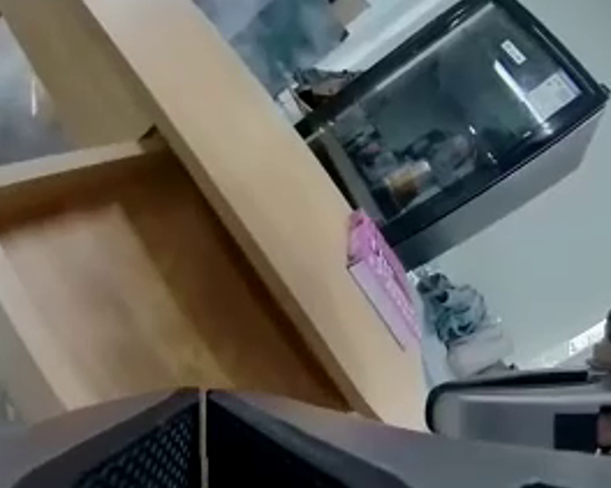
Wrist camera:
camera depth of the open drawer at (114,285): 27.7 centimeters
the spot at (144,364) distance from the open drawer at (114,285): 7.5 centimeters
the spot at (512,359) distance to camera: 147.7 centimeters
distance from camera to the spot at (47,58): 30.4 centimeters
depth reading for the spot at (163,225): 35.3 centimeters
